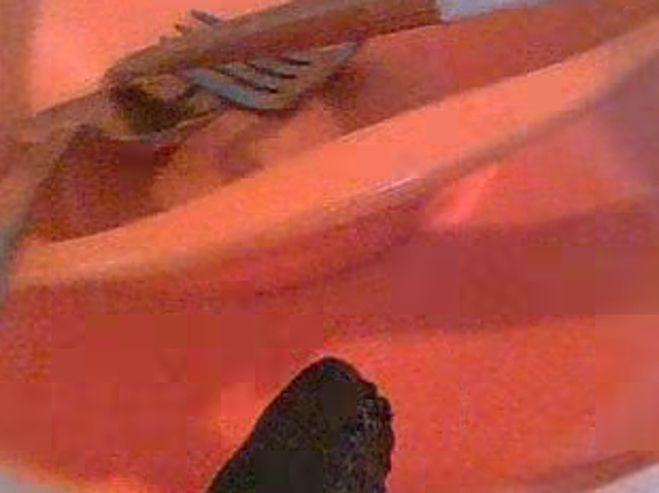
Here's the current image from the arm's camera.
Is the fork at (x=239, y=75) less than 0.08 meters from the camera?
no

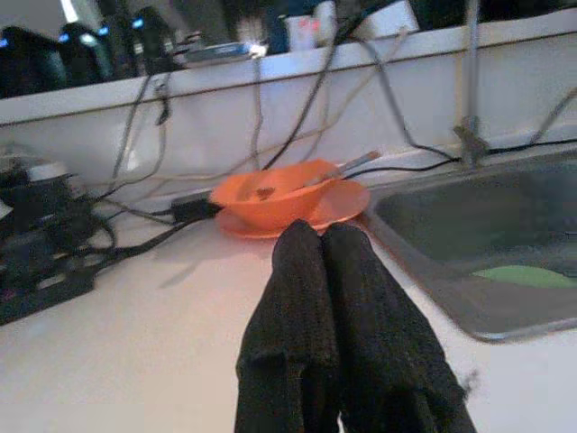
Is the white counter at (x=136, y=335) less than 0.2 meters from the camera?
no

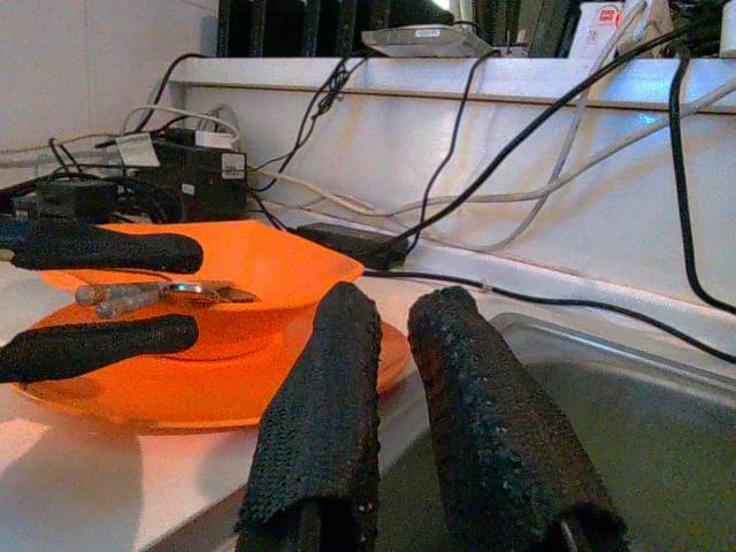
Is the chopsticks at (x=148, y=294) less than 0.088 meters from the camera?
no

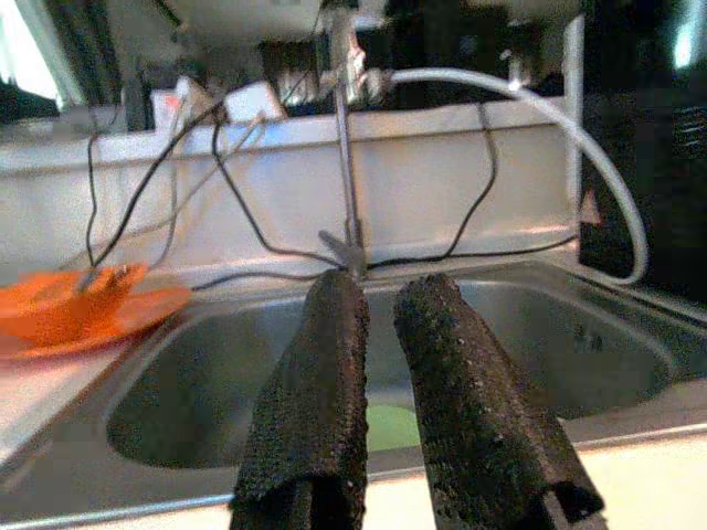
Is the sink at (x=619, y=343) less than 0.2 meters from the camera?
no

